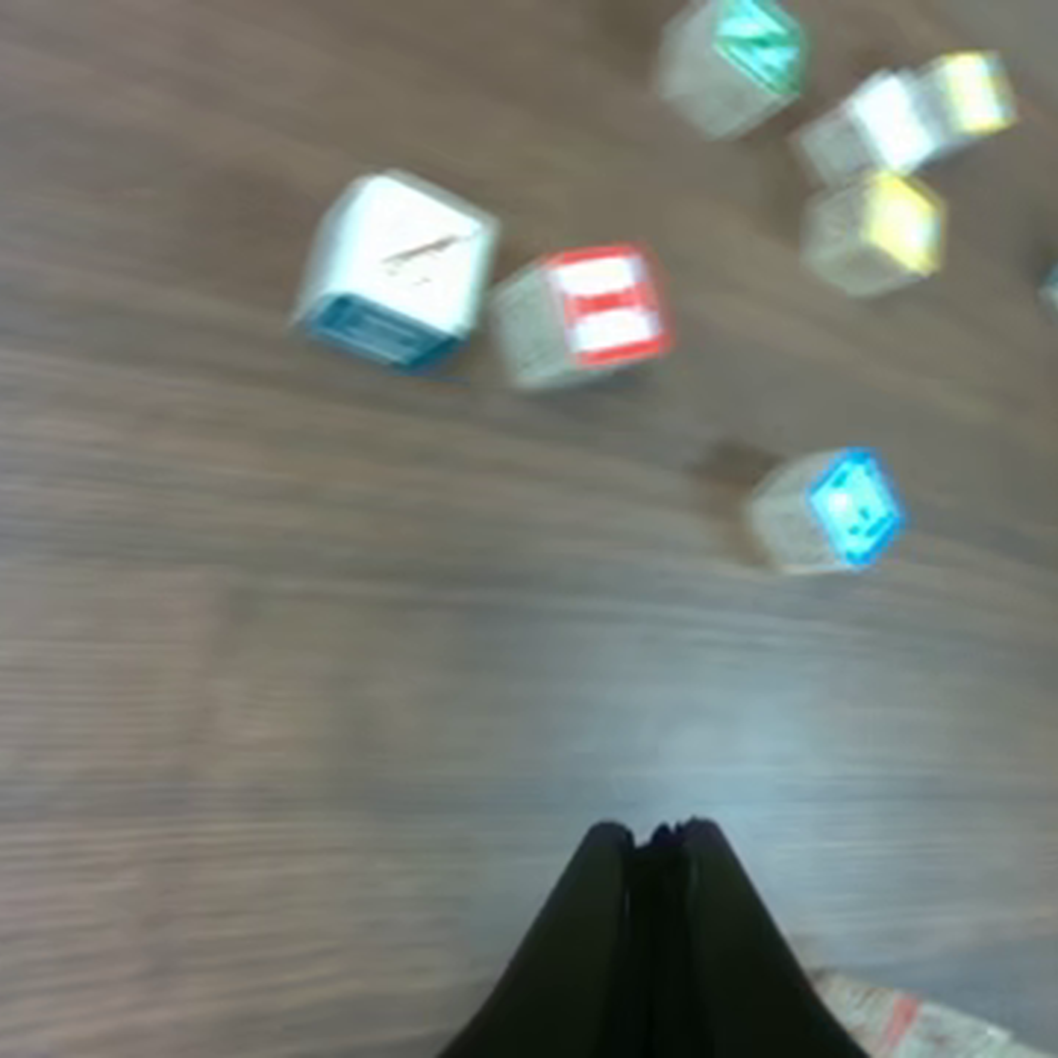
1. Which way must the white cube at [386, 307] move to reach the red-lettered cube at [583, 327], left or right?
right
2. Is the red-lettered cube at [583, 327] narrow enough for the fingers, given they open to 1.4 cm? True or false?
False
